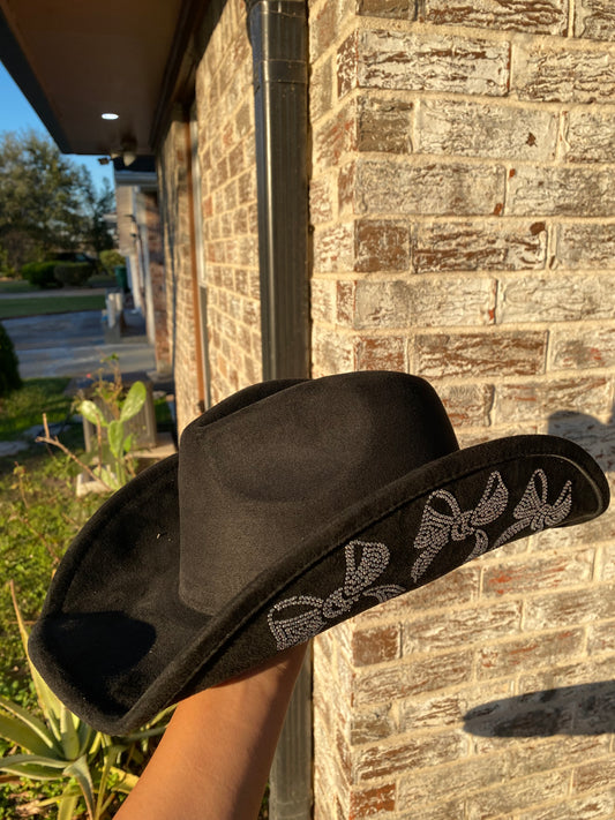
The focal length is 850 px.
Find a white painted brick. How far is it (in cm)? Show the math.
Position in the image: (486, 130)
Endpoints: (415, 125), (556, 136)
Size in pixels = √((556 − 415)² + (136 − 125)²) = 141 px
Real size ≈ 18.5 cm
Distance from the camera = focal length × real size ÷ size in pixels = 850 × 18.5 ÷ 141 = 111.5 cm
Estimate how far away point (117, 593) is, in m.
0.908
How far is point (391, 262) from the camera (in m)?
1.113
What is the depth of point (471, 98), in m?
1.095
